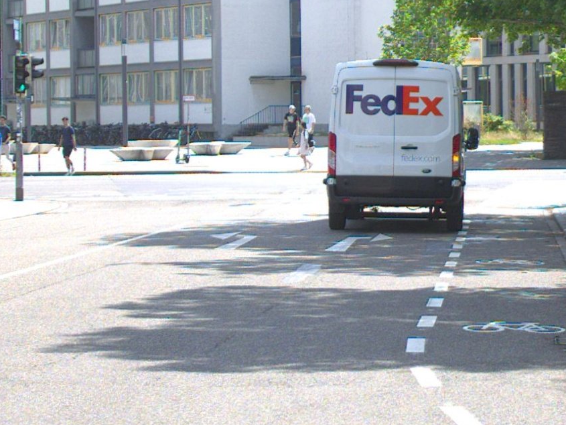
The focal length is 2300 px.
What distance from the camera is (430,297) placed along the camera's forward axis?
2077cm

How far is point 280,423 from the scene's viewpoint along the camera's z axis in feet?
39.1

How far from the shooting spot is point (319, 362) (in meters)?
15.0

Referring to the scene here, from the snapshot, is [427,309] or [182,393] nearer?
[182,393]

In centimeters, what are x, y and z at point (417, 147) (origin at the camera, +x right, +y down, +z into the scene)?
(196, -94, 3327)

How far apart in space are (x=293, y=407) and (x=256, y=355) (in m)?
2.99

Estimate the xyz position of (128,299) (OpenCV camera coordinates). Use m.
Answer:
(-1.37, 0.76, 20.41)

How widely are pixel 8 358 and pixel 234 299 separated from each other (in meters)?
5.38

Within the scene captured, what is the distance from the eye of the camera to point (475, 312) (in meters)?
19.2

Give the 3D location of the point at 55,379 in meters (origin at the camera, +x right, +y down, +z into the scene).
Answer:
(-1.37, 1.01, 14.00)

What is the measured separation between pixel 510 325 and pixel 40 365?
14.5 ft

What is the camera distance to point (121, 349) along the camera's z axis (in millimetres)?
15874

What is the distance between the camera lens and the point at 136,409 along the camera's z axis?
12477 millimetres

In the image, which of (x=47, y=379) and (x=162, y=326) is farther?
(x=162, y=326)

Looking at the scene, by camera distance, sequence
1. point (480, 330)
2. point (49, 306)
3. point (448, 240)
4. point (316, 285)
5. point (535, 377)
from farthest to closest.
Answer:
point (448, 240)
point (316, 285)
point (49, 306)
point (480, 330)
point (535, 377)

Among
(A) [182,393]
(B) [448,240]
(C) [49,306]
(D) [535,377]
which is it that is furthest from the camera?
(B) [448,240]

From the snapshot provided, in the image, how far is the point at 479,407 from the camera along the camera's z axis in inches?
495

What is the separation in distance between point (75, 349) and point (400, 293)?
585cm

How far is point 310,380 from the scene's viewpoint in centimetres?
1398

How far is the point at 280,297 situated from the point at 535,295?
2.40 meters

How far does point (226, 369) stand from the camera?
14.5m

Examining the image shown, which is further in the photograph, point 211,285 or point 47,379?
point 211,285

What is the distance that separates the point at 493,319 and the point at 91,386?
18.6ft
